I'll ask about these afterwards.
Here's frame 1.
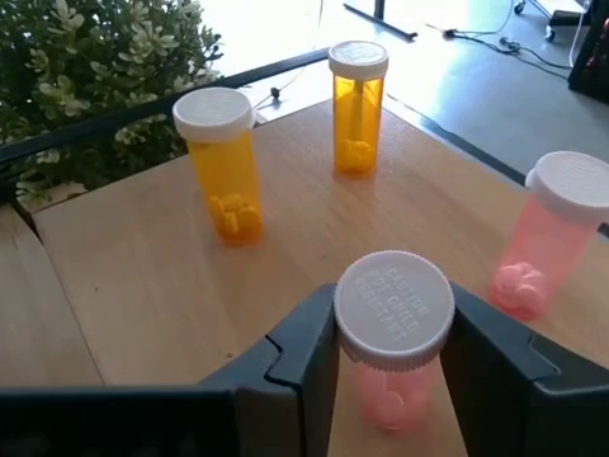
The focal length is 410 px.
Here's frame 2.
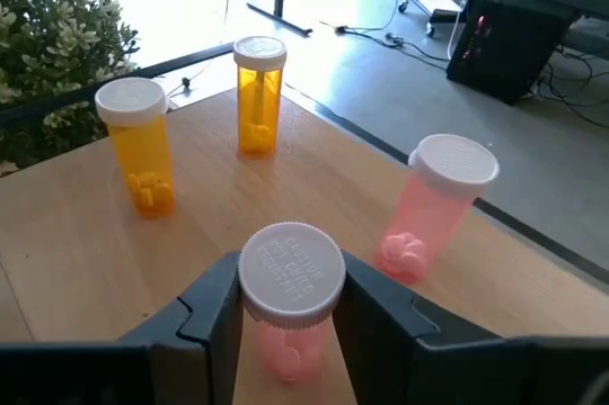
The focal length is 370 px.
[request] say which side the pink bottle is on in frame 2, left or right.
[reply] right
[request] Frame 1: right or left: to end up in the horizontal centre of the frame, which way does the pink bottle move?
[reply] left
